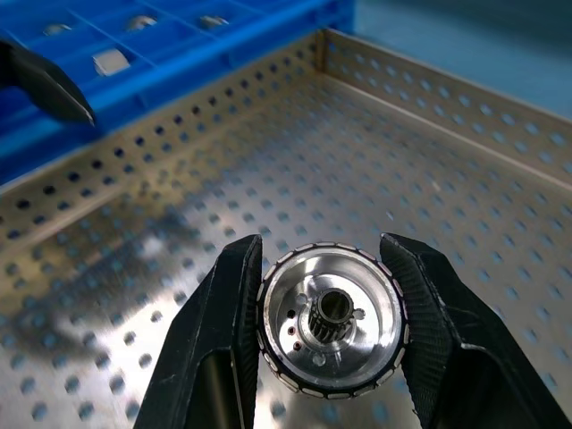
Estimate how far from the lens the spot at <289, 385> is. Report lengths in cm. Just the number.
7.5

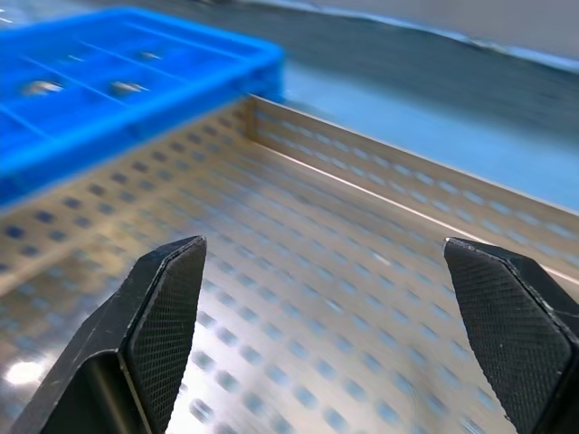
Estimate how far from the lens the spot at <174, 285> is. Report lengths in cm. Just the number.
7.7

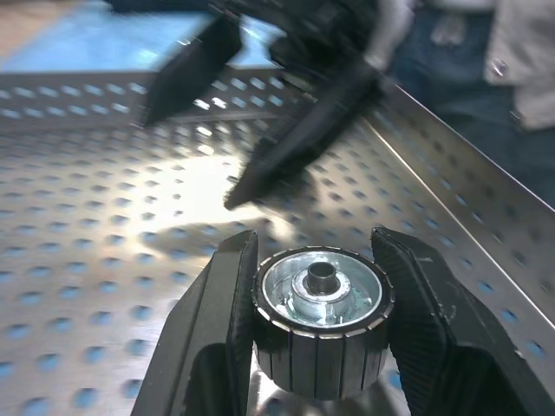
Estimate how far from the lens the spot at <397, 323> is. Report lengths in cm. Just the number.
7.7

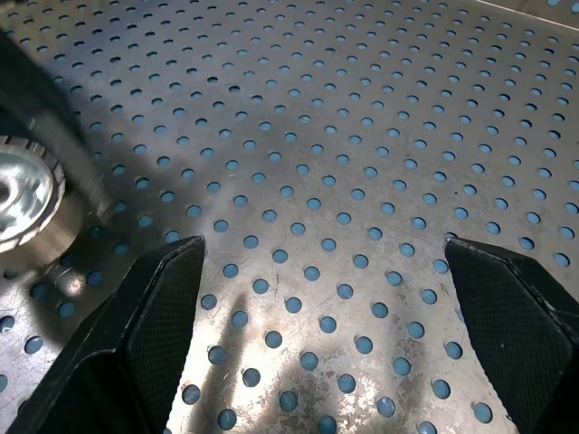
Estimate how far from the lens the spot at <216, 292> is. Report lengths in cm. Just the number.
14.3

